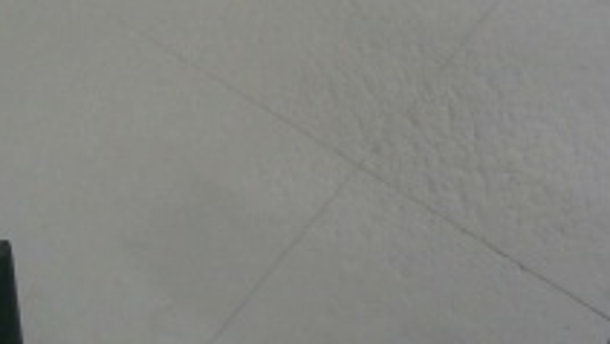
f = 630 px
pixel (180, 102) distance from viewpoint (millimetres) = 215
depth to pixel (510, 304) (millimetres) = 170
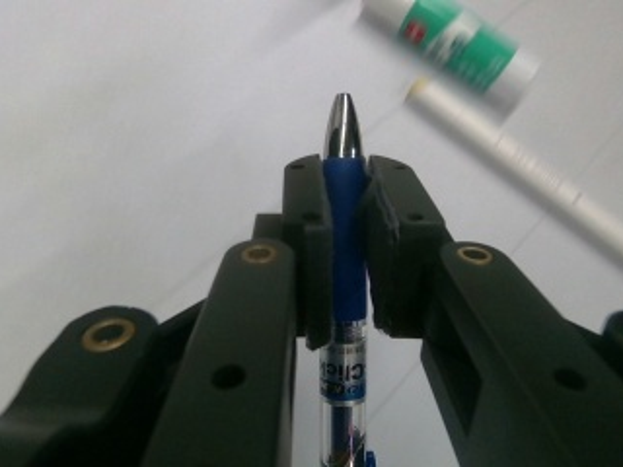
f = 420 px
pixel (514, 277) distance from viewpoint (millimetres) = 73
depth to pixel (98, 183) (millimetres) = 183
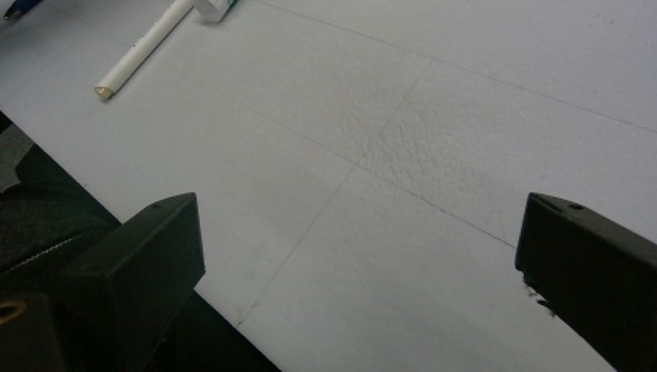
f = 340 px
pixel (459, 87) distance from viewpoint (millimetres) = 209
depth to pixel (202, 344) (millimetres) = 171
